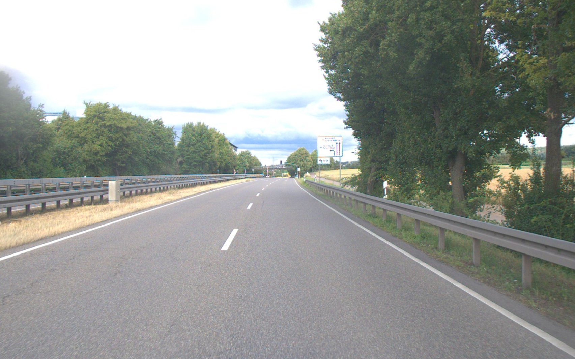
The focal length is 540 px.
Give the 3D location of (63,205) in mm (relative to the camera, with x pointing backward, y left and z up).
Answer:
(-23486, 9681, -1060)

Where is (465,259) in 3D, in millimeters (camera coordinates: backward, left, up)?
(-10328, -3358, -1431)

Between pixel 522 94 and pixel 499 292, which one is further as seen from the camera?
pixel 522 94

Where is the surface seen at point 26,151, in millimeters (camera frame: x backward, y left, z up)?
(-46011, 22239, 2308)

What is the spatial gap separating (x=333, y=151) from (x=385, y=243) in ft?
140

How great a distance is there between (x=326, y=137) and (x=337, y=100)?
18.9 meters

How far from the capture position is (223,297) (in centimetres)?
669

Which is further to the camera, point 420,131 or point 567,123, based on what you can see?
point 420,131

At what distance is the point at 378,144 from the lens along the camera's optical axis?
109ft

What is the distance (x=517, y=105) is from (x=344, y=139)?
37972mm

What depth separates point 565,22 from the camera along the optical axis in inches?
334

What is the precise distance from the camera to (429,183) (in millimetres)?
20249

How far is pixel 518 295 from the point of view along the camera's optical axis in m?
7.10

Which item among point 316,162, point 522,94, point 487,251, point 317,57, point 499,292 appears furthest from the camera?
point 316,162

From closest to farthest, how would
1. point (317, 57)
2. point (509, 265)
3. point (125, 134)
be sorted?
point (509, 265)
point (317, 57)
point (125, 134)

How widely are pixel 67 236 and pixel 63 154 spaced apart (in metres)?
46.3

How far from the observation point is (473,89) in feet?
58.0

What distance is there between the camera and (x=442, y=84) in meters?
17.6

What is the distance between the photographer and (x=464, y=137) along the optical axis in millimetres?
17342

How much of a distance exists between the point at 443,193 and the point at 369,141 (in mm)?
17861

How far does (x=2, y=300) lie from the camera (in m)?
6.33

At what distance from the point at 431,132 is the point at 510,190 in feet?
23.9
